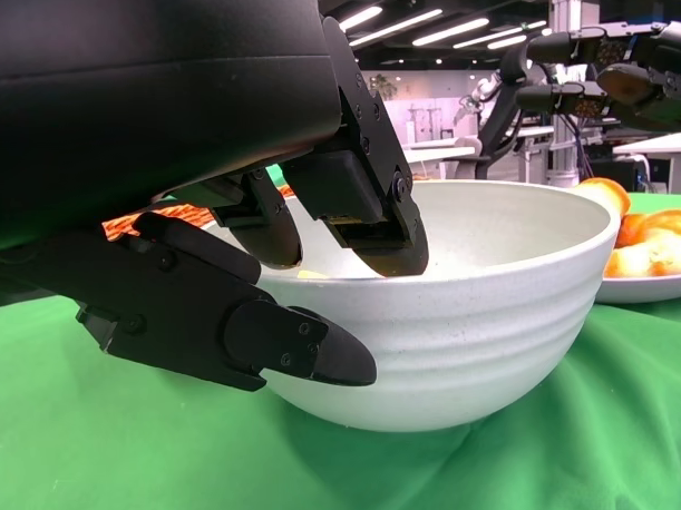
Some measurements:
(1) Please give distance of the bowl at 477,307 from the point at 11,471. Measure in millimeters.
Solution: Approximately 236 mm
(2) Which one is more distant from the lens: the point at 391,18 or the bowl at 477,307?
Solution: The point at 391,18
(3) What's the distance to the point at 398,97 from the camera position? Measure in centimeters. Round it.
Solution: Approximately 539 cm
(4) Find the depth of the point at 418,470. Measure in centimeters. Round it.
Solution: Approximately 18 cm
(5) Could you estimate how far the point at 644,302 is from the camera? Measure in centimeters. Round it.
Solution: Approximately 29 cm
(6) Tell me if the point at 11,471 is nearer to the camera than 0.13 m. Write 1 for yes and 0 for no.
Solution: 0
